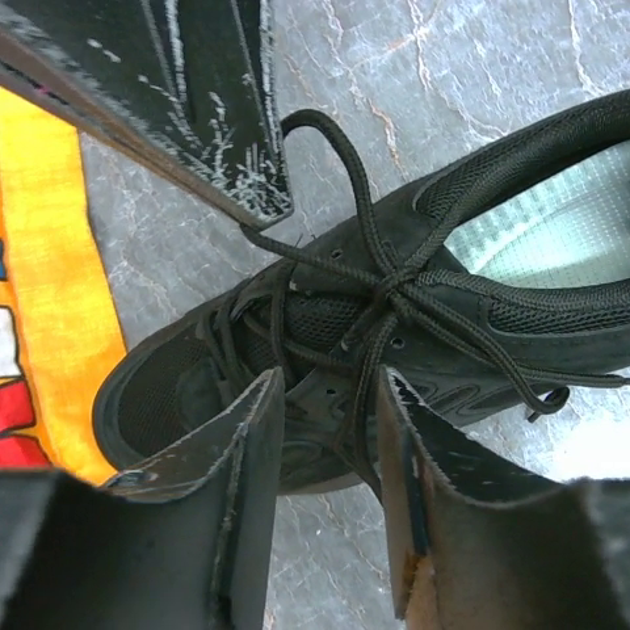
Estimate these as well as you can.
Which of the pale insole or the shoe at pixel x=540, y=265 is nearest the gripper's fingertips? Answer in a sentence.
Answer: Of the pale insole and the shoe at pixel x=540, y=265, the one closer to the gripper's fingertips is the shoe.
